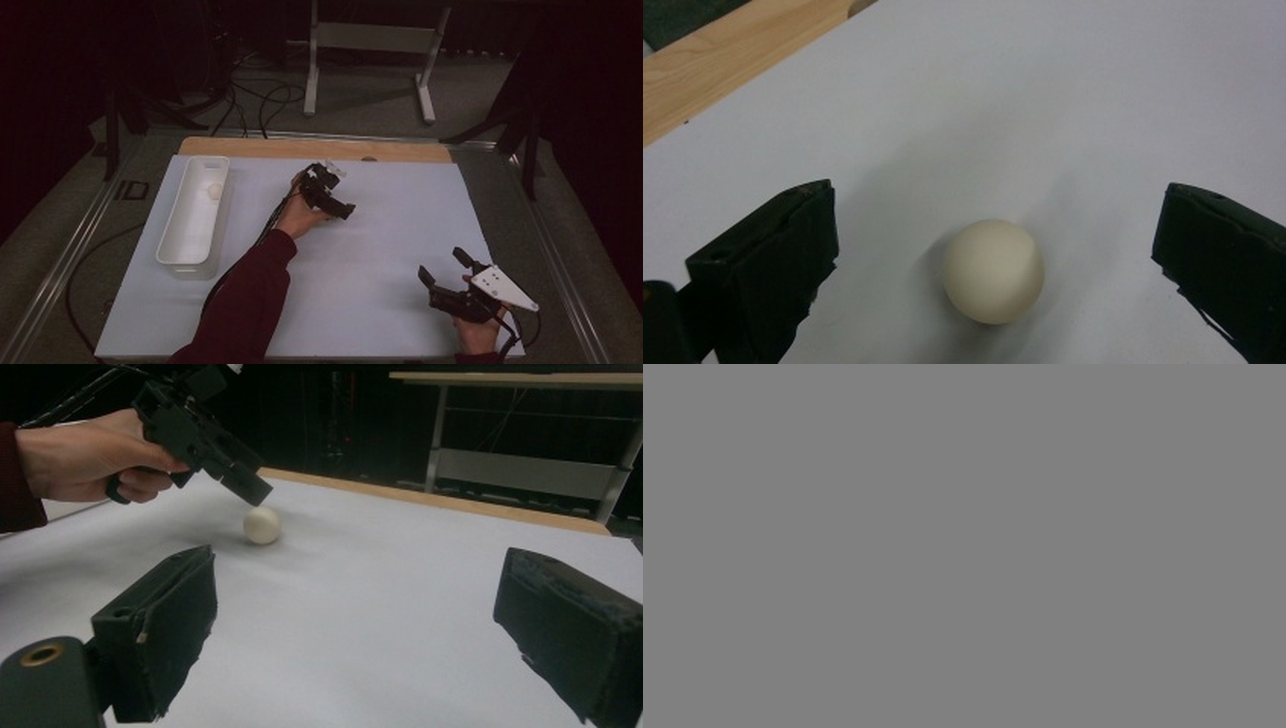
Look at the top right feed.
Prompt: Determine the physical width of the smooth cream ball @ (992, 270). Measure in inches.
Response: My estimate is 1.5 inches.

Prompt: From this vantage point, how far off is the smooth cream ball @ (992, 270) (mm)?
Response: Roughly 111 millimetres.

